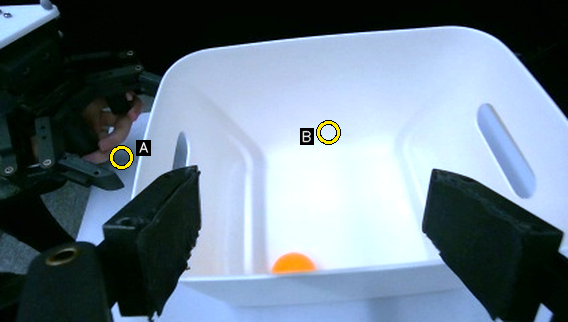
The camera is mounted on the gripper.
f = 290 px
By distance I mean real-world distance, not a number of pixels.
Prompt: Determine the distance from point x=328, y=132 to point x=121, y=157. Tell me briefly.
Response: It's about 26.1 cm.

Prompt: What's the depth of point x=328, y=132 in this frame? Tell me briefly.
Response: The camera is 33.1 cm from point x=328, y=132.

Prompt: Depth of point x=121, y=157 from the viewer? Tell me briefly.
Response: It's about 36.7 cm away.

